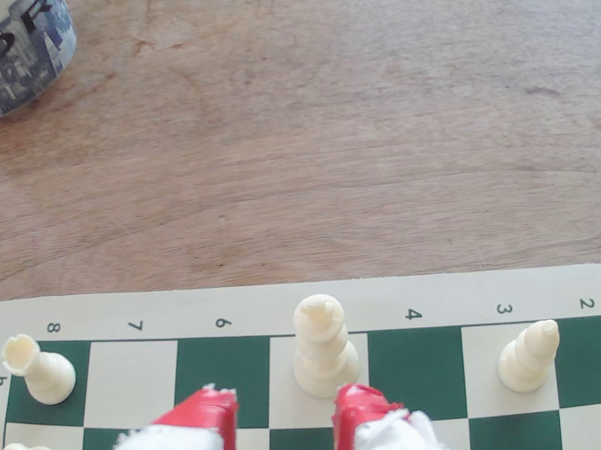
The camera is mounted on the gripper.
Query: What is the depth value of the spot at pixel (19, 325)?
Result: 11.0 inches.
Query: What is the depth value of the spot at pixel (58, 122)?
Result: 13.4 inches.
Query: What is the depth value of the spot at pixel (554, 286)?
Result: 10.5 inches.
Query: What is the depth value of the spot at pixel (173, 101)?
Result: 13.3 inches.
